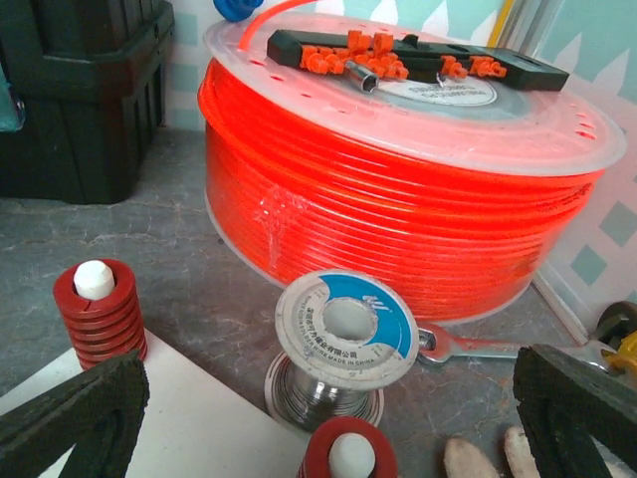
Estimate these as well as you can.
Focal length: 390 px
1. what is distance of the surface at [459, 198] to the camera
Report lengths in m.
Around 0.197m
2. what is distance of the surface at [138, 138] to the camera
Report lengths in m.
Around 0.315m
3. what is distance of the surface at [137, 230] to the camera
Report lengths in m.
Around 0.280m
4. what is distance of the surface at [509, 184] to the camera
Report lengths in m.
Around 0.194m
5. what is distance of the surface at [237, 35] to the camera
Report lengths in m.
Around 0.267m
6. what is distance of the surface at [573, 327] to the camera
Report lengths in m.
Around 0.284m
